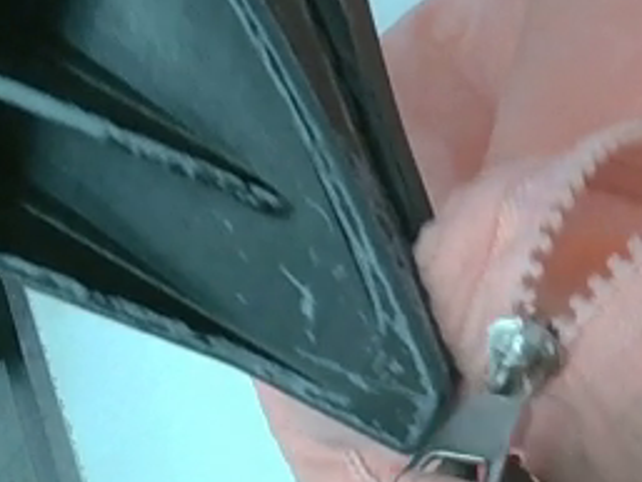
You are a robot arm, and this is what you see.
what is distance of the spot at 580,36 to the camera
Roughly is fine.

about 9in

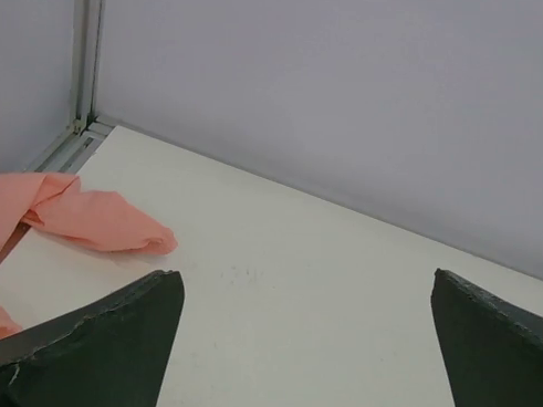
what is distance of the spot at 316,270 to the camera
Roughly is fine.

about 25in

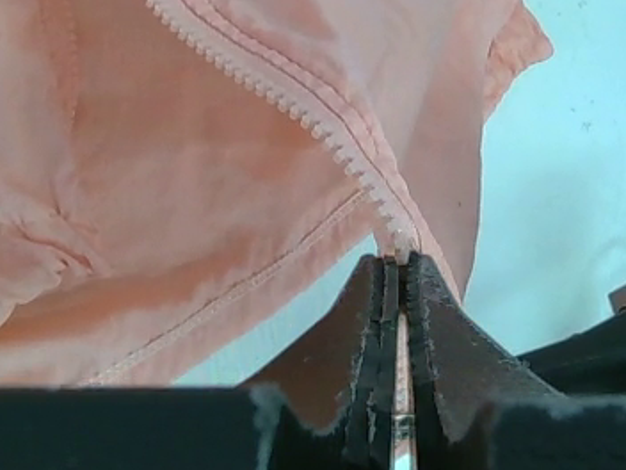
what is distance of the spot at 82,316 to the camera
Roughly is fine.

about 9in

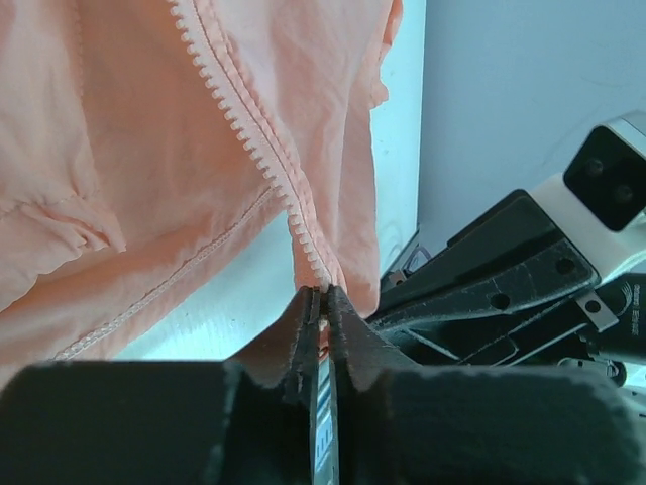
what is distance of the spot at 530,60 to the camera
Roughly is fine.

about 24in

